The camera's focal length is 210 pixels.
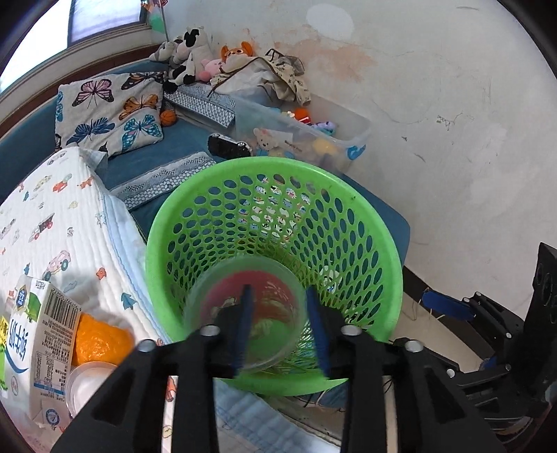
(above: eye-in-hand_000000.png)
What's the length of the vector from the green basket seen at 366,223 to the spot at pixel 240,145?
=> 56.1 cm
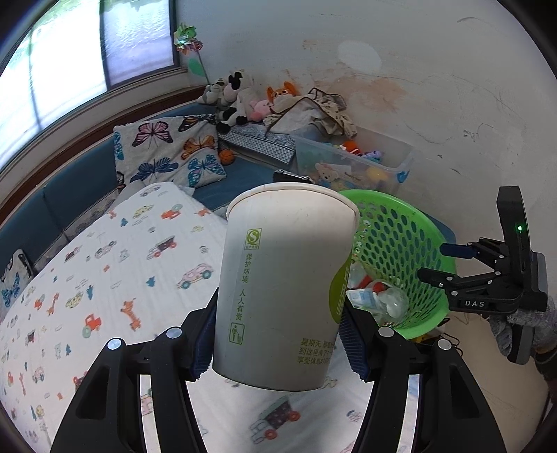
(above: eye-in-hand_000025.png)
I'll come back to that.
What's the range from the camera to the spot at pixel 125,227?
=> 34.2 cm
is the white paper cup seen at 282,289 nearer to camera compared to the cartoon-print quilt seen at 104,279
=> yes
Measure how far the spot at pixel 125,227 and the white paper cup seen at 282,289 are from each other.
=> 40.1 cm
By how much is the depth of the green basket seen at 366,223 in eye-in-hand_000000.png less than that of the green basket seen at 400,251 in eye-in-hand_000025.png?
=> 11.8 cm
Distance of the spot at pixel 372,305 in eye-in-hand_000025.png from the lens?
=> 34.8 cm
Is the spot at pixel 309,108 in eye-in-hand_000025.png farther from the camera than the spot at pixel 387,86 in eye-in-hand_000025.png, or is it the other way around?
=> the spot at pixel 309,108 in eye-in-hand_000025.png
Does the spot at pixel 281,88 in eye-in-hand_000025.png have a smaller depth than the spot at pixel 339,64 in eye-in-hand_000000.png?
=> no
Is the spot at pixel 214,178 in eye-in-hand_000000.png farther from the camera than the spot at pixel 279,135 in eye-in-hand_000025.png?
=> no
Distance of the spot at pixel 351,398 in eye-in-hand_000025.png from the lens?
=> 15.6 cm
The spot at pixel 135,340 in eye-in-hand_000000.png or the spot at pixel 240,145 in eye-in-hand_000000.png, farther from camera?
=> the spot at pixel 240,145 in eye-in-hand_000000.png
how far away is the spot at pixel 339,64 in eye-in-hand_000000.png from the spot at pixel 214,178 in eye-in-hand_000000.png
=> 70.1 cm
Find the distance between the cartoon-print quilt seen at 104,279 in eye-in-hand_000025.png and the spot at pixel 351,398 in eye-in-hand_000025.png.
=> 37.4 cm
